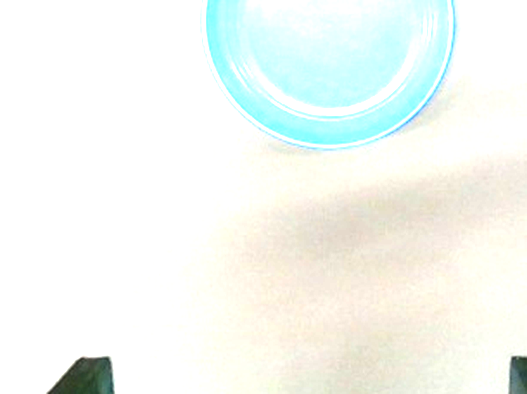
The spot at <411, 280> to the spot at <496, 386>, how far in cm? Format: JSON {"result_cm": 13.4}
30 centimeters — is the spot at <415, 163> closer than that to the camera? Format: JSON {"result": false}
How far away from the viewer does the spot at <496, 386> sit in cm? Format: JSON {"result_cm": 62.4}
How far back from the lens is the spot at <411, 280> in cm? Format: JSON {"result_cm": 60.1}
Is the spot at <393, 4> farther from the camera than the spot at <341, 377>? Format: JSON {"result": false}
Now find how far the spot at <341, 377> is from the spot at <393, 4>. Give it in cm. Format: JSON {"result_cm": 34.7}
